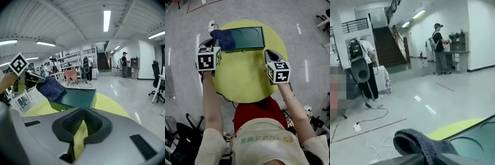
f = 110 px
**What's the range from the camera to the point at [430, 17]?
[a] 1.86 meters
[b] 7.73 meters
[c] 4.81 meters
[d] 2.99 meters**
c

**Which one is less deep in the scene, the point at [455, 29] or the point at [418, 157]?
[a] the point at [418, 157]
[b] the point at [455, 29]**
a

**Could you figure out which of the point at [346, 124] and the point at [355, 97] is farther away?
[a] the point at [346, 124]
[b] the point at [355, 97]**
b

